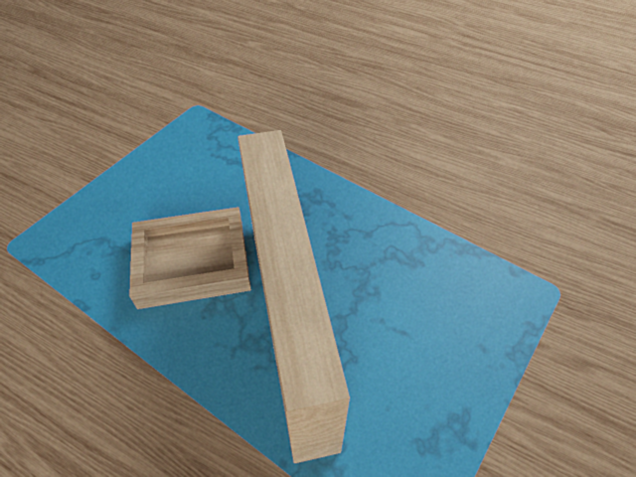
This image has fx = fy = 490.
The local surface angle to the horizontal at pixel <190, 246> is 0°.
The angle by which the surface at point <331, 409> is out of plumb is 0°.
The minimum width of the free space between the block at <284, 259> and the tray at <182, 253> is 0.008 metres.
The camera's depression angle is 53°.
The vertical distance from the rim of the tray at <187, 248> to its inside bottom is 0.009 metres.
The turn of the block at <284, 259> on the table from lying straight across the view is 78°.
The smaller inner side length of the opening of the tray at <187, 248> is 0.048 metres.
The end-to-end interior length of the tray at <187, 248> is 0.063 metres.
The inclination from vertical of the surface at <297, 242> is 90°.
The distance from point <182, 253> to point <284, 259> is 0.137 metres.
